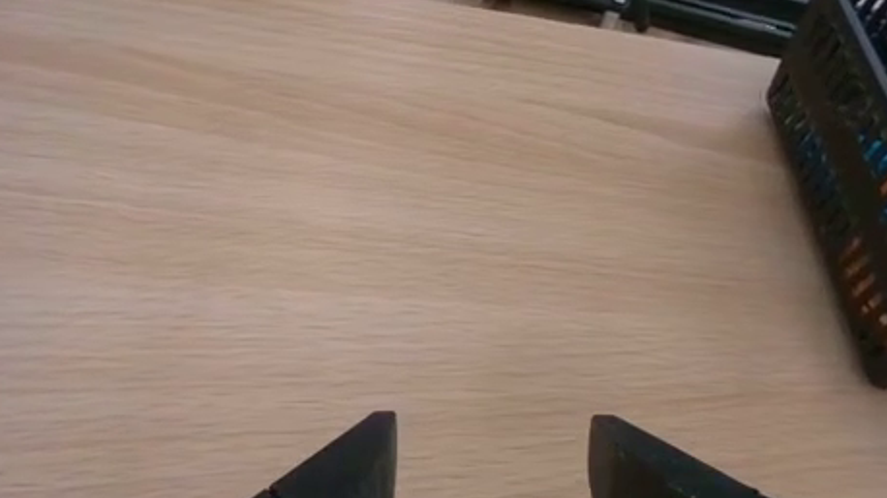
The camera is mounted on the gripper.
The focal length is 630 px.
In the left-right direction, how far is the pale wooden board at <268, 221> from the fingers? Reply in plain English. Seen from the wrist camera, the pale wooden board at <268, 221> is offset from the fingertips by 6.3 centimetres left.
Estimate the distance between the camera and the pale wooden board at <268, 221>. Reply in plain English. The camera depth at the pale wooden board at <268, 221> is 18.5 centimetres.
